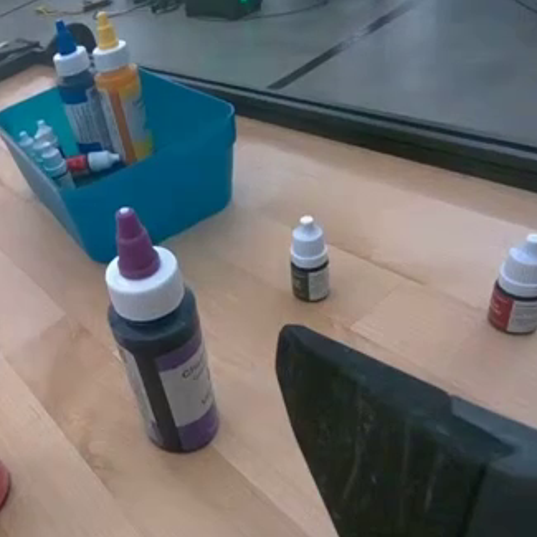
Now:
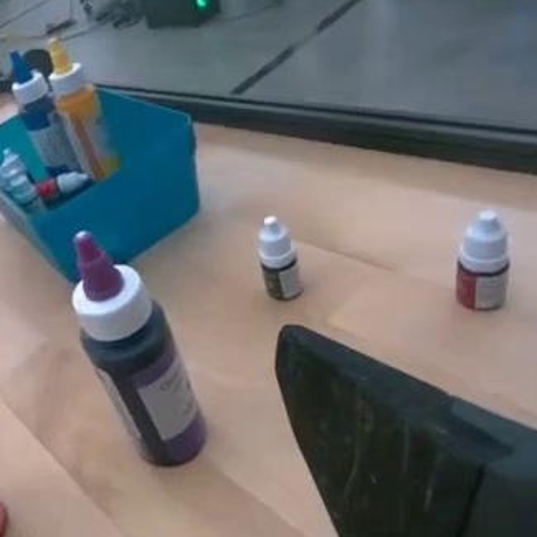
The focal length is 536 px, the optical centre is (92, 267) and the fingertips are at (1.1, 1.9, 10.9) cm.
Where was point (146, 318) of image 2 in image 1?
[178, 302]
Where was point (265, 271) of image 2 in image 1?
[294, 271]
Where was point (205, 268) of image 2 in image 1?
[231, 262]
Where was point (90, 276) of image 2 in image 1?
[126, 254]
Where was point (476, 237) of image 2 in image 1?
[519, 260]
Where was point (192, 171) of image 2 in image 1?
[228, 162]
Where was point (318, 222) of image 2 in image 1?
[353, 227]
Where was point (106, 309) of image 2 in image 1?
[139, 289]
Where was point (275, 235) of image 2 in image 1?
[309, 236]
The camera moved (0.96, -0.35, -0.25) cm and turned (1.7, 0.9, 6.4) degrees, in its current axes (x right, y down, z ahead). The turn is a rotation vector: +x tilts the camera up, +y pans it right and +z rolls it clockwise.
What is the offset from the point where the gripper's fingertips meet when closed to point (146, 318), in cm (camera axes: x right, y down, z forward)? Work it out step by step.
Match in image 1: (178, 302)
Lens distortion: small
Corrected for the turn = (178, 302) rotated by (-1.7, -0.9, -6.4) degrees = (174, 309)
Disparity in x = 174 - 146 = 28 px
Pixels from centre = 174 - 92 = 82 px
Depth = (focal length * move right - pixels from centre * move ahead) / disparity = (536 * 0.96 - 82 * (-0.25)) / 28 = (514.56 - (-20.5)) / 28 = 535.06 / 28 = 19.1 cm
Right of the camera = (x - centre x) * depth / focal length = (146 - 92) * 19.1 / 536 = 1.9 cm
Down from the camera = (y - centre y) * depth / focal length = (318 - 267) * 19.1 / 536 = 1.8 cm
From the fingertips = (right, down, depth) - fingertips = (1.9, 1.8, 19.1) - (1.1, 1.9, 10.9) = (0.8, -0.1, 8.2) cm
Between the fingers? no
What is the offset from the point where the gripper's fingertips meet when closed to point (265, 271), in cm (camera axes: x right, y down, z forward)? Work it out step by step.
Match in image 1: (294, 271)
Lens distortion: small
Corrected for the turn = (294, 271) rotated by (-1.7, -0.9, -6.4) degrees = (285, 265)
Disparity in x = 285 - 265 = 20 px
Pixels from centre = 285 - 92 = 193 px
Depth = (focal length * move right - pixels from centre * move ahead) / disparity = (536 * 0.96 - 193 * (-0.25)) / 20 = (514.56 - (-48.25)) / 20 = 562.81 / 20 = 28.1 cm
Right of the camera = (x - centre x) * depth / focal length = (265 - 92) * 28.1 / 536 = 9.1 cm
Down from the camera = (y - centre y) * depth / focal length = (271 - 267) * 28.1 / 536 = 0.2 cm
From the fingertips = (right, down, depth) - fingertips = (9.1, 0.2, 28.1) - (1.1, 1.9, 10.9) = (8.0, -1.7, 17.2) cm
Between the fingers? no
